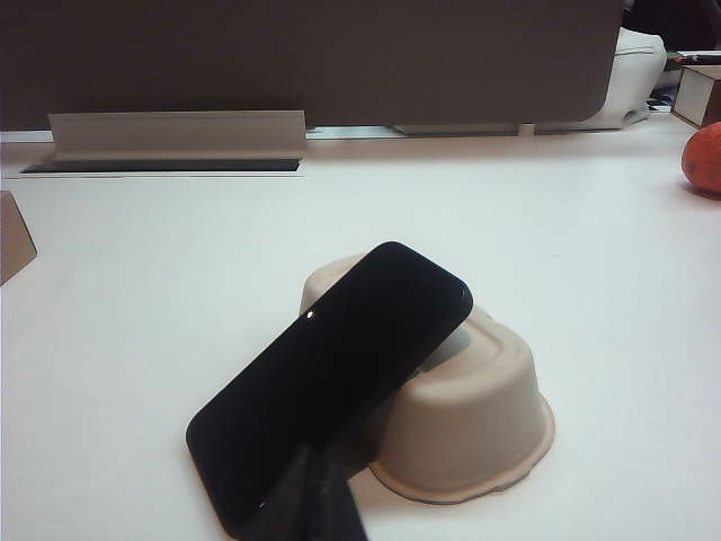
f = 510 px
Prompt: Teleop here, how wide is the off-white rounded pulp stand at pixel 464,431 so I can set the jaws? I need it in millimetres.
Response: ~97 mm

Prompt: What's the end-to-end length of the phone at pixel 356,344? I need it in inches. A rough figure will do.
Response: ~6 in

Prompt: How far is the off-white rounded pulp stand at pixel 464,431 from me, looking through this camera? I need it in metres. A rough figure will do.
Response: ~0.25 m

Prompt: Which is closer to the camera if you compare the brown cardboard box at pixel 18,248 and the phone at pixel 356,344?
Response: The phone

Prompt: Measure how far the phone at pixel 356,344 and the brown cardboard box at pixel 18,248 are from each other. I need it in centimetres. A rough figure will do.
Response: ~38 cm

